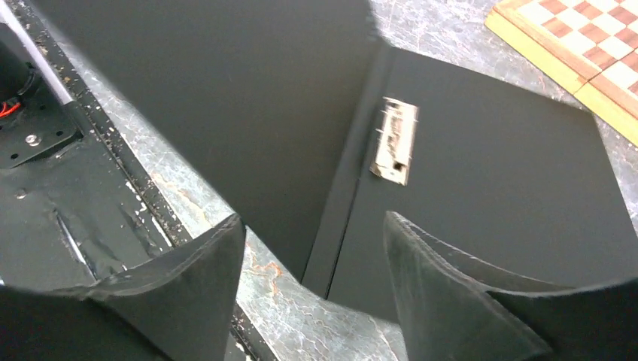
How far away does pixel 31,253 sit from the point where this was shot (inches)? approximately 10.3 in
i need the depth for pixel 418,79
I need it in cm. approximately 37.0 cm
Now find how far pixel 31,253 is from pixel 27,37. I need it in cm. approximately 27.6 cm
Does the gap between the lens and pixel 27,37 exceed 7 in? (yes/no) yes
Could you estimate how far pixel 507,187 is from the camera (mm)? approximately 316 mm
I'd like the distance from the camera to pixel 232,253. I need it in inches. approximately 4.9 in
